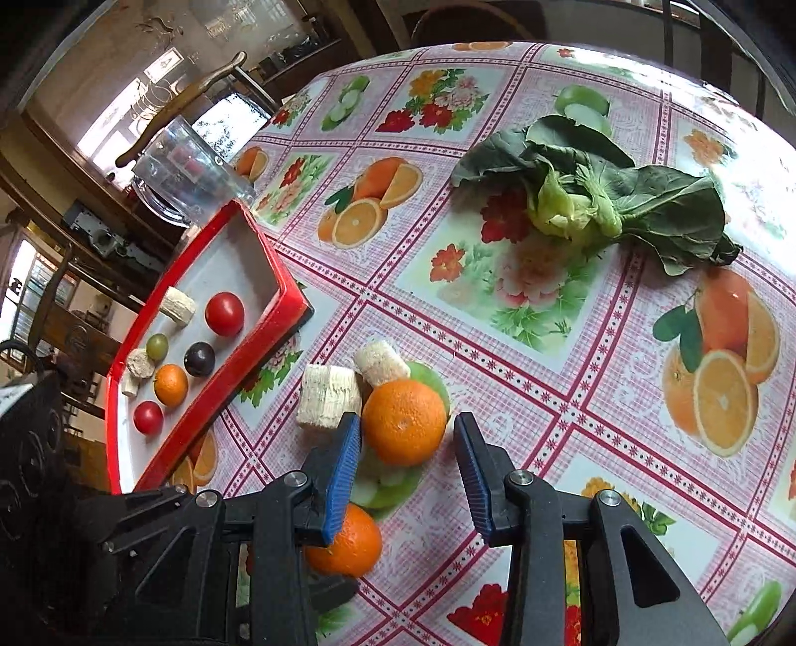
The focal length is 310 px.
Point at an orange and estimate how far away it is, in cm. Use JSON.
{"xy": [404, 418], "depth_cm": 11.1}
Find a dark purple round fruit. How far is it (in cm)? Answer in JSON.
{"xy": [200, 357], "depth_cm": 18.9}
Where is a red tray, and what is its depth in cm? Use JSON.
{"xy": [230, 256], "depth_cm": 26.0}
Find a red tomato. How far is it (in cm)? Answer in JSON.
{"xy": [225, 308], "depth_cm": 18.8}
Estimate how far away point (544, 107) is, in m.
0.158
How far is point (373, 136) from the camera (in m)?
0.232
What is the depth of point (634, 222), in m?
0.114
